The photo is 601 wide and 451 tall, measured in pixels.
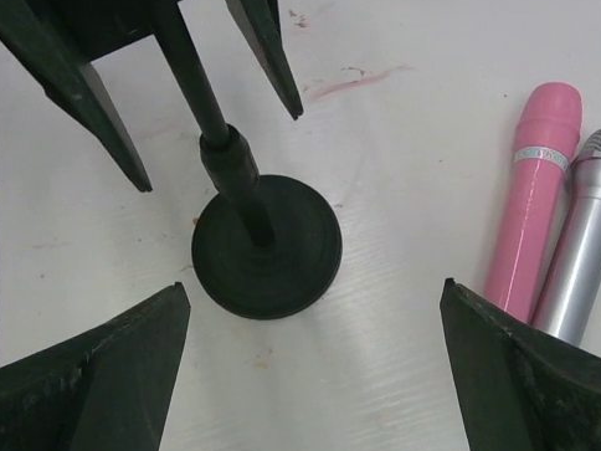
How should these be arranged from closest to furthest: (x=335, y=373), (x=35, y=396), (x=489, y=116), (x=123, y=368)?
(x=35, y=396) < (x=123, y=368) < (x=335, y=373) < (x=489, y=116)

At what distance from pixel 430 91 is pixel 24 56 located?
1.048ft

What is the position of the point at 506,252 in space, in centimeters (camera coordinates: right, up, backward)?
(13.9, -1.9, -32.1)

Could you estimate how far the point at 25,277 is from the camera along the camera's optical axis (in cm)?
37.4

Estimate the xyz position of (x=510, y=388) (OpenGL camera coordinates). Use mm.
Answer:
(40, -31, -89)

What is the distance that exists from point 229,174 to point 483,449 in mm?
169

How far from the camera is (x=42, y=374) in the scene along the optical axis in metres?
0.085

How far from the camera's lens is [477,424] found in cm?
11.2

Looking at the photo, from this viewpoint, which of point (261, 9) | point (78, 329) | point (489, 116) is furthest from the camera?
point (489, 116)

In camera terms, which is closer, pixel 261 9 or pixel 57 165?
pixel 261 9

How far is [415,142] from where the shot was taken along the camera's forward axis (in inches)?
15.37

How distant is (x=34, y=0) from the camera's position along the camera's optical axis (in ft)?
0.558

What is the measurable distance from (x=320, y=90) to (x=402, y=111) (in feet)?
0.237

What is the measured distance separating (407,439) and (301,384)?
0.078 meters

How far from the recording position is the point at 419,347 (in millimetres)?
328

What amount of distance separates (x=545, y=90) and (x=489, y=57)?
78mm

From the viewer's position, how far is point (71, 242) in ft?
1.252

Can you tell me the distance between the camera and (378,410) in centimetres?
31.5

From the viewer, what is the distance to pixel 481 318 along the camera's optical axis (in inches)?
4.27

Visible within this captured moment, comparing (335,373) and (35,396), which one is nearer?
(35,396)

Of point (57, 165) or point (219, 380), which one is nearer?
point (219, 380)

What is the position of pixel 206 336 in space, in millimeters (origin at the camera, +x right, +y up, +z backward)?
(-65, -77, -345)

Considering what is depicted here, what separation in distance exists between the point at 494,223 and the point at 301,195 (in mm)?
147
